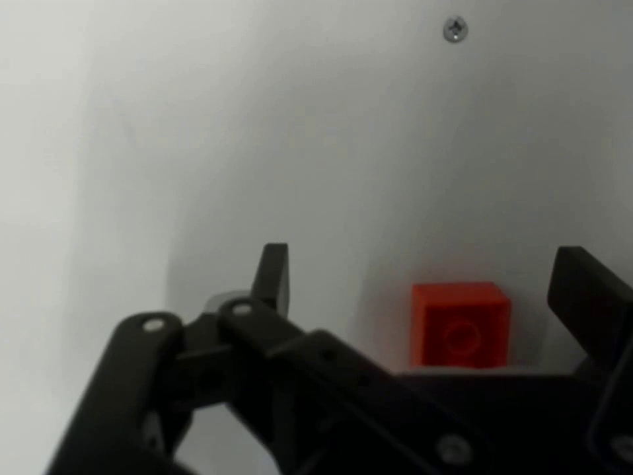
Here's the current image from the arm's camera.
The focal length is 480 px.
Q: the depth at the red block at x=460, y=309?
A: 17cm
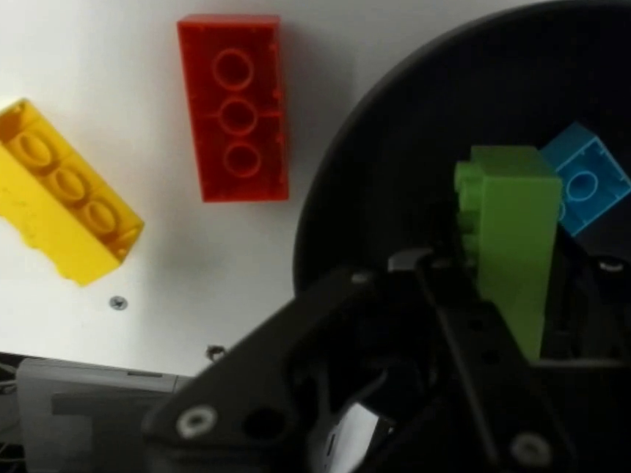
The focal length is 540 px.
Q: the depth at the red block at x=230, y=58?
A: 18cm
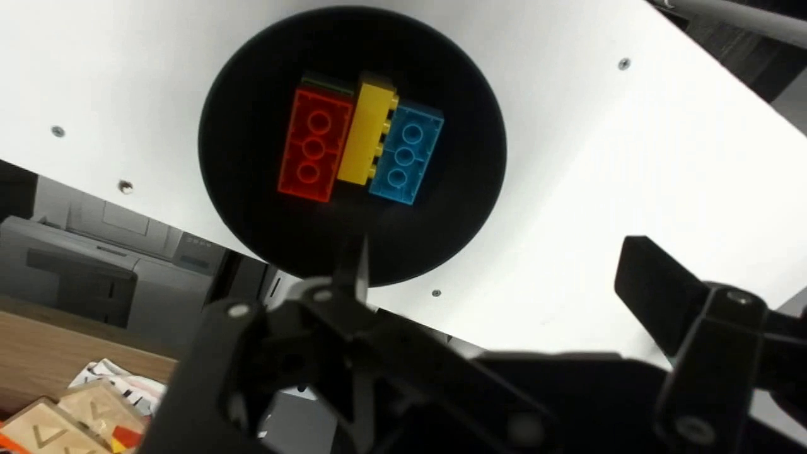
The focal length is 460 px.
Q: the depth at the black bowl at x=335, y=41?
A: 28cm
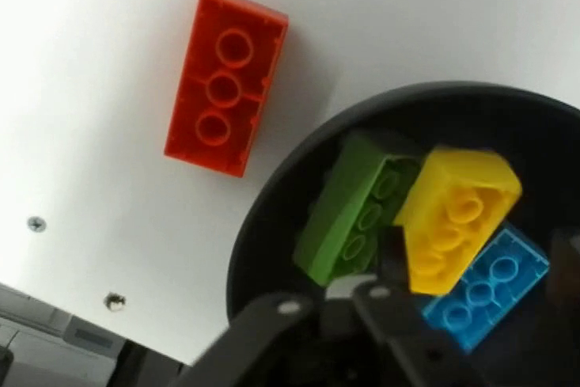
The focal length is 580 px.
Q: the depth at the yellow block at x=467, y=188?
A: 20cm
